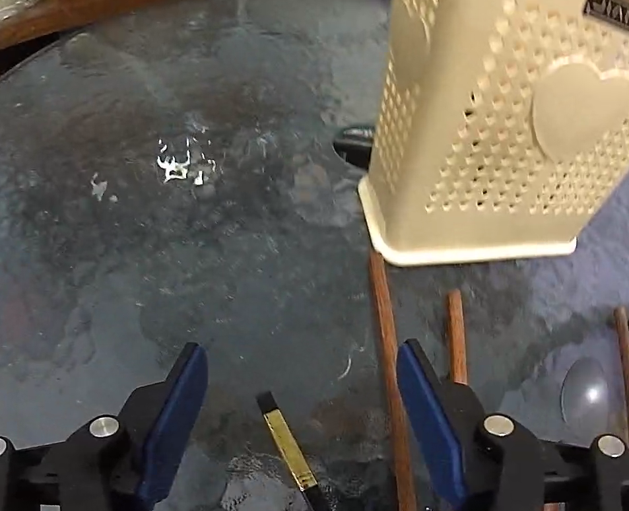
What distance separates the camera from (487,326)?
18.3cm

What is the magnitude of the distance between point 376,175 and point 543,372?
0.13 metres

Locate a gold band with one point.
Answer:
(287,438)

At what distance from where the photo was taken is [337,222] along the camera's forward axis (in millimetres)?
215

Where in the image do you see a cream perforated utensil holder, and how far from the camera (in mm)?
[523,96], 122 mm

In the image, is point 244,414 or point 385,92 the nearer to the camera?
point 244,414

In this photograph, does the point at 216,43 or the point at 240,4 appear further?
the point at 240,4

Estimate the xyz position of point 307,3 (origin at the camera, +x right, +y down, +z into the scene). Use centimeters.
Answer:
(-0.7, -31.8, 44.2)

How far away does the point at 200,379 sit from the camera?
0.11 m

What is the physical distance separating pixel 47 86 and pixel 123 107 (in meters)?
0.11

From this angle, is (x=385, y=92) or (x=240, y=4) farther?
(x=240, y=4)

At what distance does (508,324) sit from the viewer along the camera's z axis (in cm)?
18.5

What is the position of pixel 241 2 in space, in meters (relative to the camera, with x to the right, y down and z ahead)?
(-0.090, -0.318, 0.434)

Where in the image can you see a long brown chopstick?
[391,367]

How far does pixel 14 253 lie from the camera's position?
0.18 m

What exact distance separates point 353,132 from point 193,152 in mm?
108

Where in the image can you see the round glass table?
(74, 274)

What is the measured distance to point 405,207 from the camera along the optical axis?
0.17 m

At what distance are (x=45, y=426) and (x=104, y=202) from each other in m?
0.13

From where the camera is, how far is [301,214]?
217 mm

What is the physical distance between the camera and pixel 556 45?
0.10 metres
